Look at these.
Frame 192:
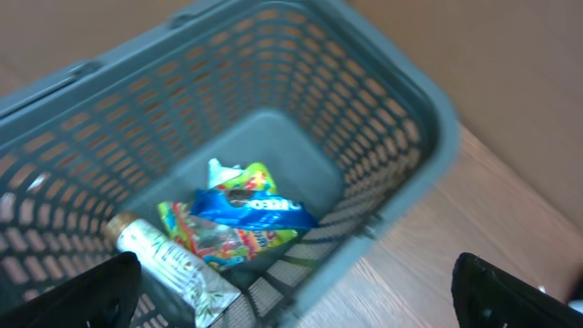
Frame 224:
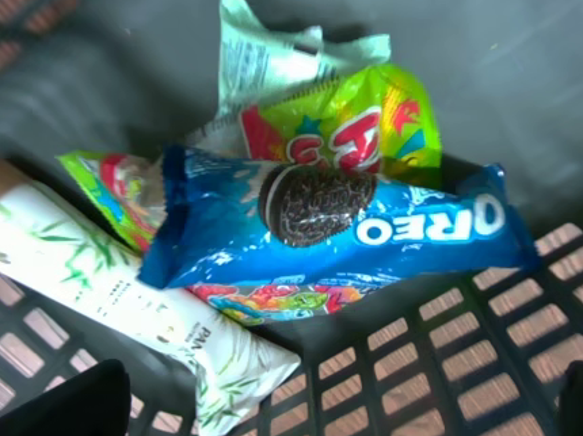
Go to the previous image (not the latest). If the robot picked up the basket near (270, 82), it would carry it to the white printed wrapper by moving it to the left in the frame.
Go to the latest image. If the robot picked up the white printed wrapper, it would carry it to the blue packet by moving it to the right in the frame.
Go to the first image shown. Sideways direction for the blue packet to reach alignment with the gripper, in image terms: right.
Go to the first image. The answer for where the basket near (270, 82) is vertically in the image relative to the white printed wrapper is up.
